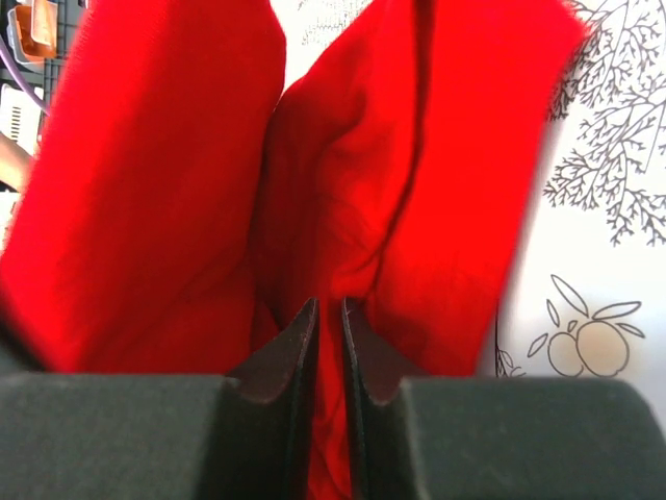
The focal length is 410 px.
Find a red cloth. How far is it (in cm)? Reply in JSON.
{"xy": [156, 249], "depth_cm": 9.9}
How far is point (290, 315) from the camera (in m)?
0.15
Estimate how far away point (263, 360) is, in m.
0.09
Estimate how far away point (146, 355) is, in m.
0.10
